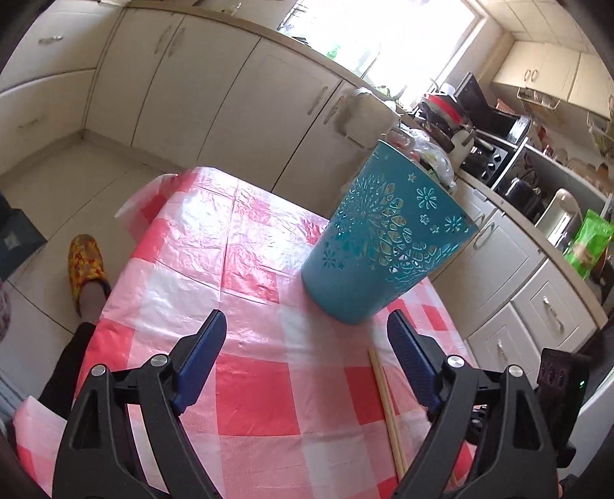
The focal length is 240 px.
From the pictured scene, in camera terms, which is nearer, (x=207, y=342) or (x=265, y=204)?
(x=207, y=342)

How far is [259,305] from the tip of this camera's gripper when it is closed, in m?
0.077

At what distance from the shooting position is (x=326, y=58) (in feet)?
2.294

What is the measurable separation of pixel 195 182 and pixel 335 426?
29.9 centimetres

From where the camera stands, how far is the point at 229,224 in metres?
0.252

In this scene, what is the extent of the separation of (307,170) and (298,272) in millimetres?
822

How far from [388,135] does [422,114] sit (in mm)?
574

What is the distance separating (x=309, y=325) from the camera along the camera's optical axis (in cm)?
21.1

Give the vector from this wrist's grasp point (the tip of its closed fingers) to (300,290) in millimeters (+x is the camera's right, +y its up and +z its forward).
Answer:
(-5, -6, 110)

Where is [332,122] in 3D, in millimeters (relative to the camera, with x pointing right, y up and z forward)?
(110, 521, 867)

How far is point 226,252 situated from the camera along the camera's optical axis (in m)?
0.219

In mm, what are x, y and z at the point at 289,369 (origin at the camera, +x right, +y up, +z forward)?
(-12, -91, 165)

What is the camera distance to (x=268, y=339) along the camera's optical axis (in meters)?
0.175

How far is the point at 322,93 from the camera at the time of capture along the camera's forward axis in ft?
2.595

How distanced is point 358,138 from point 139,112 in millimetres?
965

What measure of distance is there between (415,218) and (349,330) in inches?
5.24

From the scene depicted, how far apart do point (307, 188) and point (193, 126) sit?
0.588m

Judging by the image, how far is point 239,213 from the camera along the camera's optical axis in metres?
0.276

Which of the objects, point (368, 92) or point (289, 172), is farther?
point (289, 172)

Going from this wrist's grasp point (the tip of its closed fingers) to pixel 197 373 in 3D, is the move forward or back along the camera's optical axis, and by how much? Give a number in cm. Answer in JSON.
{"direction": "back", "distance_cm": 5.4}

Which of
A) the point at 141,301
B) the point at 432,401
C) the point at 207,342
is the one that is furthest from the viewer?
the point at 141,301

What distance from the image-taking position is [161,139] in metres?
0.835

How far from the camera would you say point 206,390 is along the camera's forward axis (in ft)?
0.386

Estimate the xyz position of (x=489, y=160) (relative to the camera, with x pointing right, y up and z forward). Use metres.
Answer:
(1.058, 0.516, 0.987)

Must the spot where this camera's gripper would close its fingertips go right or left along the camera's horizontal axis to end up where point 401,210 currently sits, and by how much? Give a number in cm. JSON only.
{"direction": "right", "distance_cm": 7.3}

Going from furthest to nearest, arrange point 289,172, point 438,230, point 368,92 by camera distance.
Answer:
point 289,172, point 368,92, point 438,230
